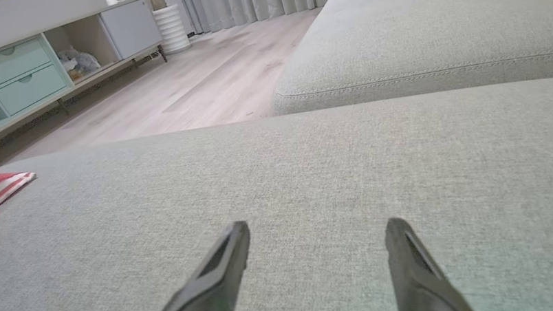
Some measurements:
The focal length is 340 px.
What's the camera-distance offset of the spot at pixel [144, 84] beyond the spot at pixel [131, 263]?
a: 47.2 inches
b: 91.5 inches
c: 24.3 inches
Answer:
b
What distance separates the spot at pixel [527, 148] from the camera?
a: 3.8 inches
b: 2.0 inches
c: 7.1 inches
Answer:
c
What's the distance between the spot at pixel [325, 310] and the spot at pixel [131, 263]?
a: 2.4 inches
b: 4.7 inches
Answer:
b
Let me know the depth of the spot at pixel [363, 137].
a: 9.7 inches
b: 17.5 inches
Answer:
a
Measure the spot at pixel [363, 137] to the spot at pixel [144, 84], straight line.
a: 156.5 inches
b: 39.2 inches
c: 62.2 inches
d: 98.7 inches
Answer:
d
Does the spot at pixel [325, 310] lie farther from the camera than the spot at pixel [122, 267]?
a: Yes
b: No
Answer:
b
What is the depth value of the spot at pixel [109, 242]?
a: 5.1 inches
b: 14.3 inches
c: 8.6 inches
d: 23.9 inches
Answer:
c
